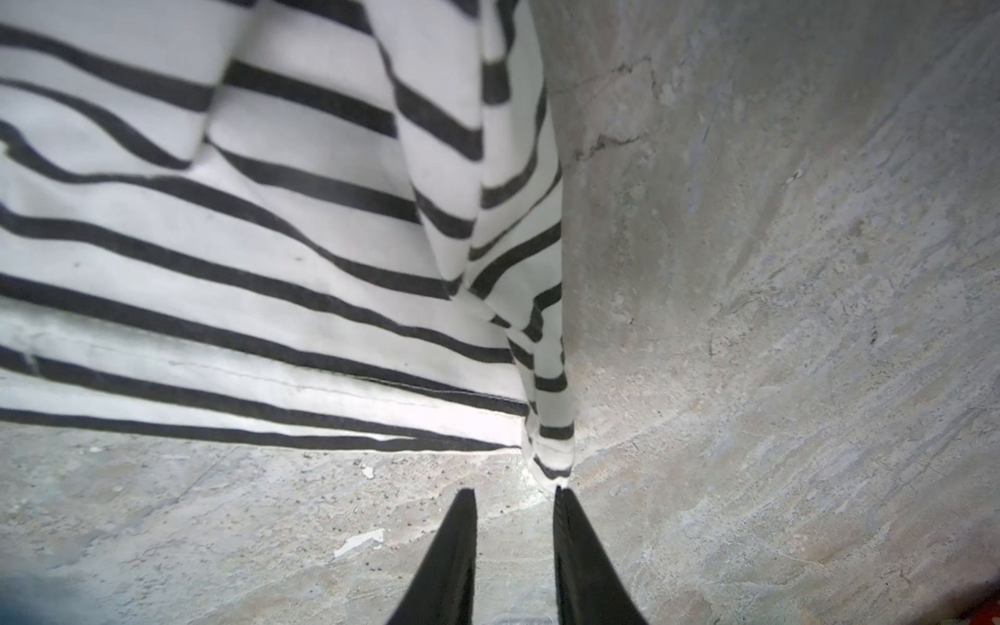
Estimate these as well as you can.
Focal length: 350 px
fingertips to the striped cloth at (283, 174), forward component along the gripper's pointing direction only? 3.1 cm.
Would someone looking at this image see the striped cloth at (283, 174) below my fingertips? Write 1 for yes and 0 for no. 0.
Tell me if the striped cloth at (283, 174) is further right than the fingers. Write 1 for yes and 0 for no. 0
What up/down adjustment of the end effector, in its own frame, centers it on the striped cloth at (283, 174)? Up: 7.6 cm.
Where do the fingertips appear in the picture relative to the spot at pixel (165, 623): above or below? Above.
